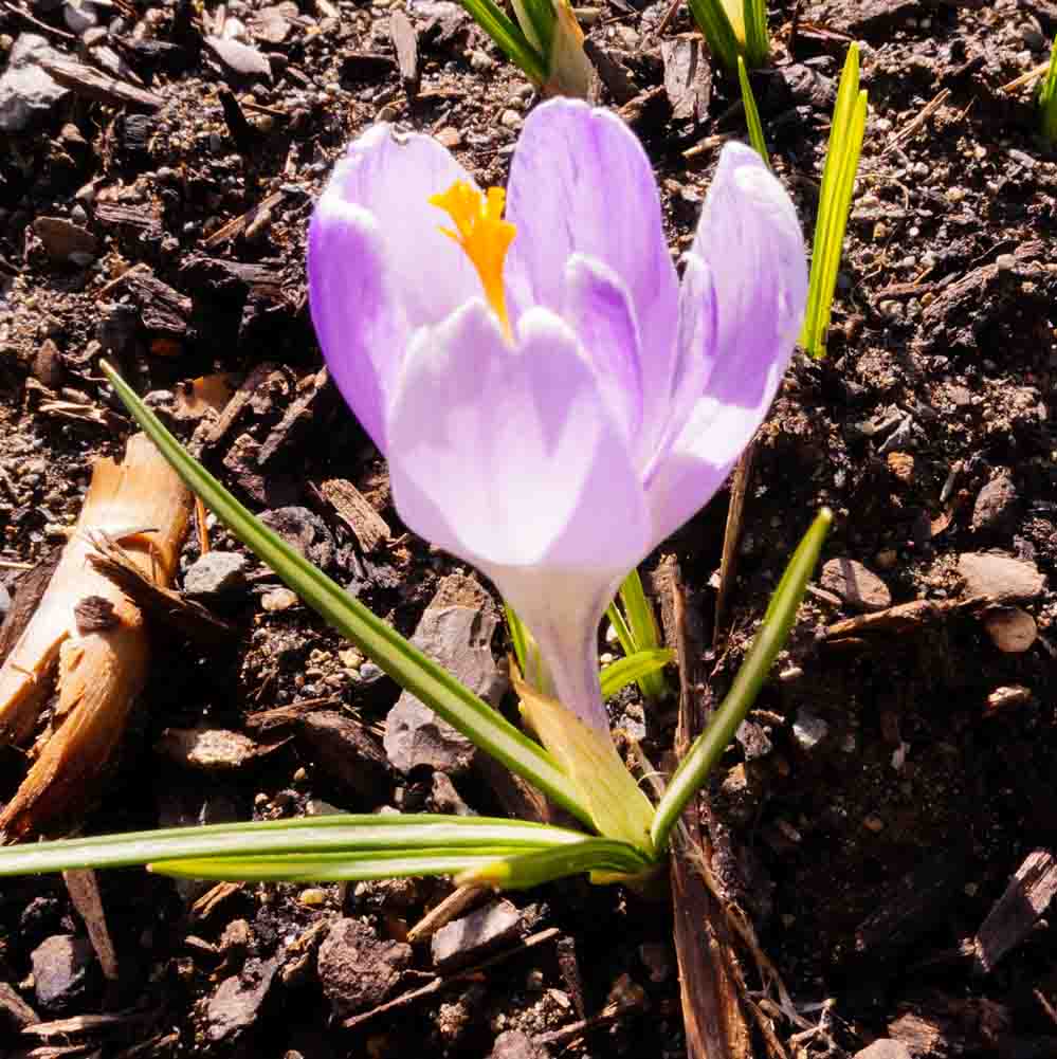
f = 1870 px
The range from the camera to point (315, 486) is 283 mm.
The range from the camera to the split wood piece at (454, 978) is 235 mm.
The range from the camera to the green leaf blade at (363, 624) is 208 mm.
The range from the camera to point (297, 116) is 323 mm.
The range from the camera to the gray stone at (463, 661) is 253 mm.
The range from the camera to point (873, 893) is 236 mm.
